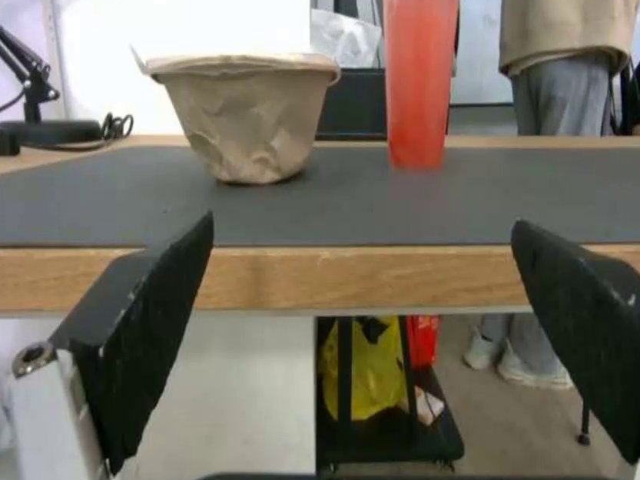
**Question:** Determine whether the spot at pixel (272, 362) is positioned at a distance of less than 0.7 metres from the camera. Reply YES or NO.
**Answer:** NO

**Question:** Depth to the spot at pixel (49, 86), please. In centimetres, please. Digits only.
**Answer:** 64.3

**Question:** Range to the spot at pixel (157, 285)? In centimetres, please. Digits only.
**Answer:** 9.7

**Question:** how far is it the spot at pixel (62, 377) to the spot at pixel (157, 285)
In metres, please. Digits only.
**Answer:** 0.029

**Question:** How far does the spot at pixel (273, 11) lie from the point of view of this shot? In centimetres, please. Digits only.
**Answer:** 76.9

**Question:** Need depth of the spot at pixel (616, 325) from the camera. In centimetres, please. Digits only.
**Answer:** 7.9

